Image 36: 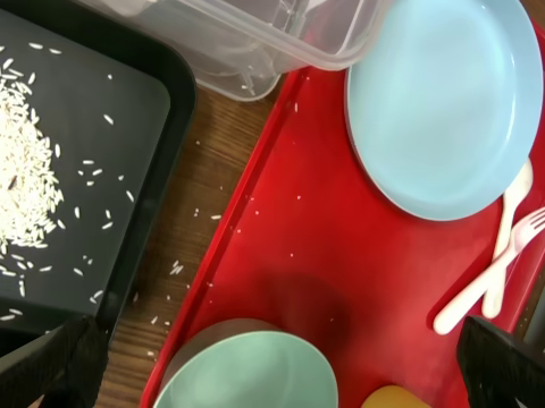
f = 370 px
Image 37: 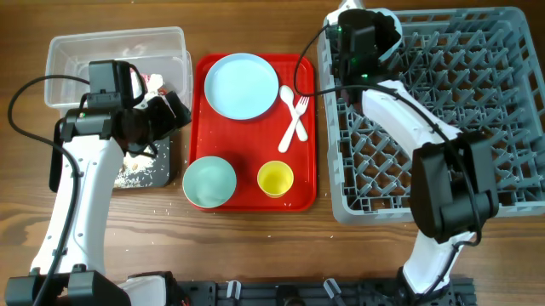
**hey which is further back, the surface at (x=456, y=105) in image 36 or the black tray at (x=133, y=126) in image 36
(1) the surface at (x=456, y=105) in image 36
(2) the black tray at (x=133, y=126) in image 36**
1

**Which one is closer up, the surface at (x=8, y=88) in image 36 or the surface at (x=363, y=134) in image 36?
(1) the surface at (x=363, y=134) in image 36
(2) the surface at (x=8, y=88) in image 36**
2

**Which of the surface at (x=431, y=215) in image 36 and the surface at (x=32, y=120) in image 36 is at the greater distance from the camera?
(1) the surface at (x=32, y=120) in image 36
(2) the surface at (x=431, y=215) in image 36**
2

